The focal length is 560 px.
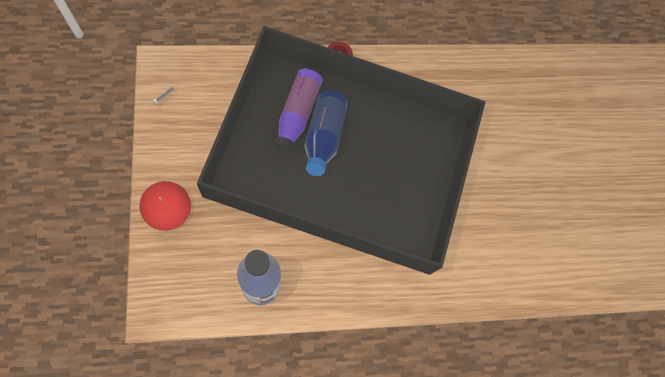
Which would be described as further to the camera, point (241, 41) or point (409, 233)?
point (241, 41)

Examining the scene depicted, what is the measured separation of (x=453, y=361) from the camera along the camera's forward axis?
1771 mm

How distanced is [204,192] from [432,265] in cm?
38.0

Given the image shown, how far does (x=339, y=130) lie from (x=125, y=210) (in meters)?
1.13

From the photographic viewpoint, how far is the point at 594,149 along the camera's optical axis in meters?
1.04

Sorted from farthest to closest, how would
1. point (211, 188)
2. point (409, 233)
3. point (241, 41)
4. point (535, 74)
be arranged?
point (241, 41)
point (535, 74)
point (409, 233)
point (211, 188)

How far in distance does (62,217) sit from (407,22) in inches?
54.57

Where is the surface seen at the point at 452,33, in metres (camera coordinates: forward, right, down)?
(2.128, 0.454, -0.585)

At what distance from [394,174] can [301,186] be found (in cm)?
16.4

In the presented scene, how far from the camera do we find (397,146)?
998mm

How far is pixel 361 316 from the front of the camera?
908 millimetres

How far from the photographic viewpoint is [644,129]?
3.486 ft

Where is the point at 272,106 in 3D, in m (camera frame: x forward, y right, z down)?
(0.997, -0.106, -0.145)

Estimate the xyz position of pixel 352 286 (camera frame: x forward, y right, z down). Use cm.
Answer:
(92.1, 3.3, 15.9)

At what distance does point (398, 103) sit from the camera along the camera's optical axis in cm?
102.4

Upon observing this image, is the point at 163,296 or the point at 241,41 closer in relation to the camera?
the point at 163,296

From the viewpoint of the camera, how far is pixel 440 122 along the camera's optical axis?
102.0 centimetres

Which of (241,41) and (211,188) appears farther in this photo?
(241,41)

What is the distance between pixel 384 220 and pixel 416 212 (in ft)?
0.19

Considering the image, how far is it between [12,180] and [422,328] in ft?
4.56

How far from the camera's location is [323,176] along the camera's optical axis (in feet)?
3.18

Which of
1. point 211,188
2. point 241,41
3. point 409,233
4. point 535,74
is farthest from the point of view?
point 241,41

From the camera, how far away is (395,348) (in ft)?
5.79
